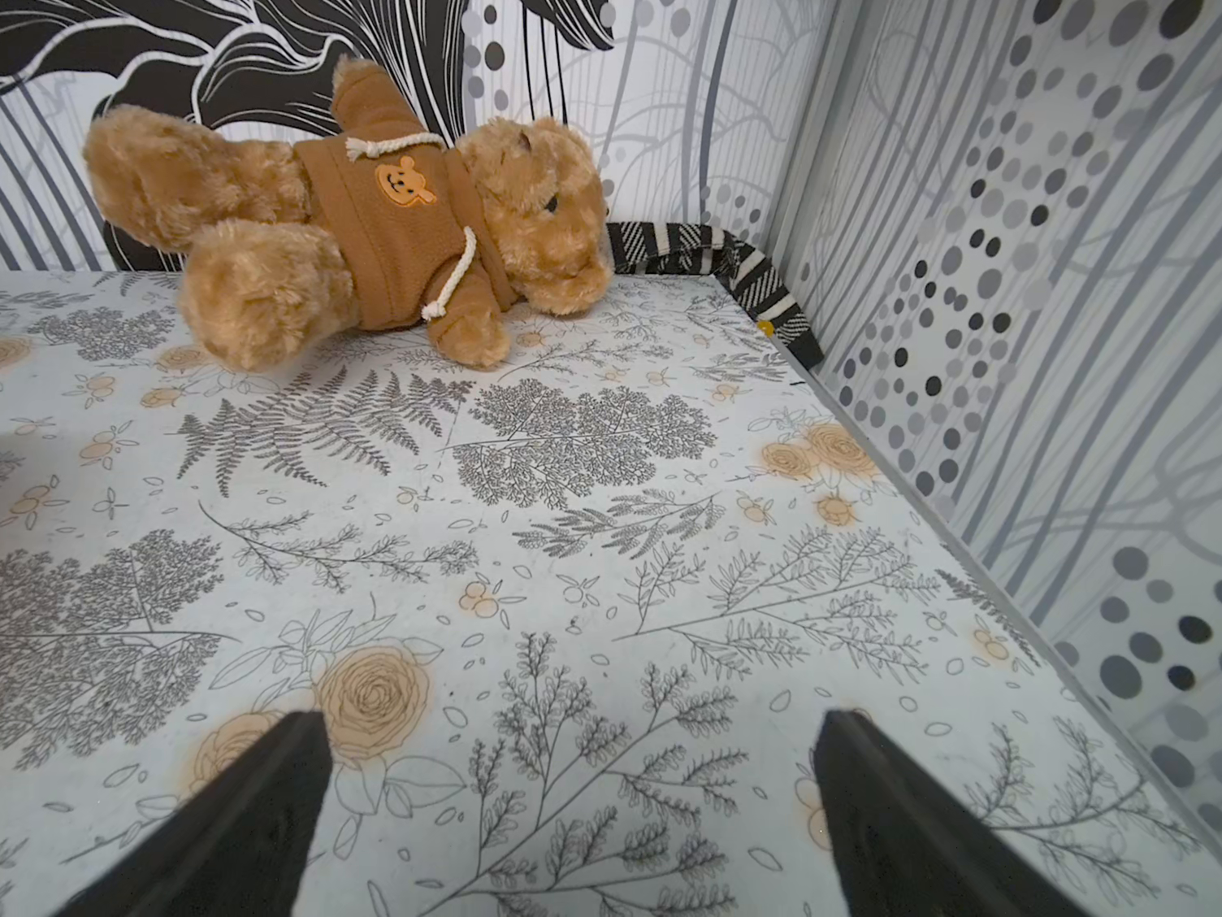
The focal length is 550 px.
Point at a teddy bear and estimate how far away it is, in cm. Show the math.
Pixel: (377, 228)
Edges: (104, 216), (604, 210)
Size in the image = √((604 - 104)² + (216 - 210)²) = 500 px
True size ≈ 28.9 cm
Distance = focal length · true size / size in the image = 550 · 28.9 / 500 = 31.8 cm
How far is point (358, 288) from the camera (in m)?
0.329
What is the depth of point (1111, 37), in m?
0.262
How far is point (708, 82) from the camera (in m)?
0.431
